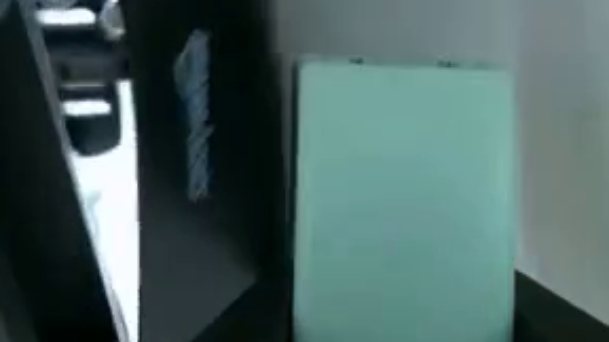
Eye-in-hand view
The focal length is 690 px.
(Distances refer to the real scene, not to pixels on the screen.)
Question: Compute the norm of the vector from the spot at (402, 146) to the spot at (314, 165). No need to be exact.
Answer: 1 cm

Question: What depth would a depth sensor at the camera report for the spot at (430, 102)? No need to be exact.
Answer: 8 cm

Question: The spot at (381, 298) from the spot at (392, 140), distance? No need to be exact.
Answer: 2 cm

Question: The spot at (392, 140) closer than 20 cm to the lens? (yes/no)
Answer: yes

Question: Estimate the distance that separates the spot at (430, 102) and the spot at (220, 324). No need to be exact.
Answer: 4 cm

